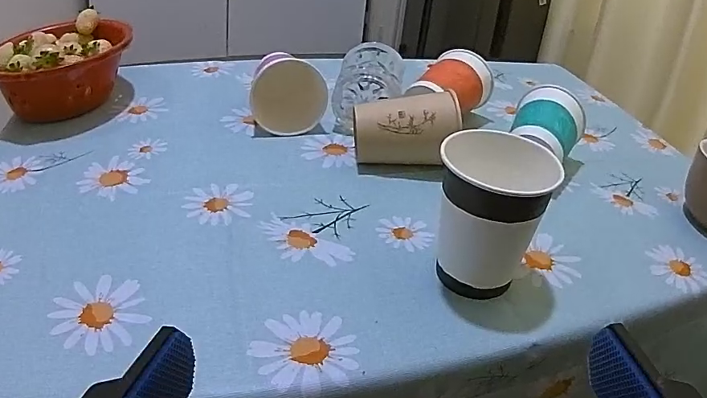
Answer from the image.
Please say whether the brown paper cup near (394, 129) is narrow enough for gripper fingers that open to 3 centimeters. Answer yes or no. Answer: No.
Relative to the brown paper cup near (394, 129), which way is the teal-sleeved cup near (550, 114) in the photo: right or left? Answer: Right.
On the screen, to get to the light blue daisy cloth near (353, 393), which vertical direction does the teal-sleeved cup near (550, 114) need to take? Answer: Down.
